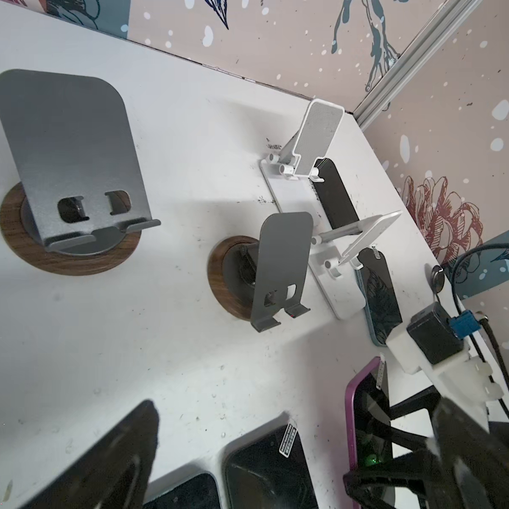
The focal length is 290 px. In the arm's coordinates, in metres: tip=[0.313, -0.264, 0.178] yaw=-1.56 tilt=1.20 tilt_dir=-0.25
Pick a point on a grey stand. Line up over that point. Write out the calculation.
Grey stand: at (62, 113)
Going straight down, the gripper lands at: (158, 453)
Offset right in the image ≈ -0.125 m
Offset up in the image ≈ 0.157 m
Image right, in the arm's axes = (cos(yaw), sin(yaw)) = (cos(-1.56), sin(-1.56)) = (0.011, -1.000)
Image up, in the arm's axes = (-sin(yaw), cos(yaw)) = (1.000, 0.011)
Move = offset right × image right + offset up × image up = -0.125 × (0.011, -1.000) + 0.157 × (1.000, 0.011) = (0.156, 0.127) m
Target = tip + move = (0.313, -0.264) + (0.156, 0.127) = (0.469, -0.137) m
Length of the move = √(0.156² + 0.127²) = 0.201 m
Lined up before the move (within 0.02 m)? 0.201 ≥ 0.02, so no
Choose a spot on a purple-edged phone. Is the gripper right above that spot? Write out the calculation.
Purple-edged phone: at (368, 448)
Going straight down, the gripper lands at: (158, 453)
Offset right in the image ≈ 0.153 m
Offset up in the image ≈ 0.005 m
Image right, in the arm's axes = (cos(yaw), sin(yaw)) = (cos(-1.56), sin(-1.56)) = (0.011, -1.000)
Image up, in the arm's axes = (-sin(yaw), cos(yaw)) = (1.000, 0.011)
Move = offset right × image right + offset up × image up = 0.153 × (0.011, -1.000) + 0.005 × (1.000, 0.011) = (0.007, -0.153) m
Target = tip + move = (0.313, -0.264) + (0.007, -0.153) = (0.320, -0.417) m
Length of the move = √(0.007² + (-0.153)²) = 0.153 m
Lined up (within 0.02 m)? 0.153 ≥ 0.02, so no
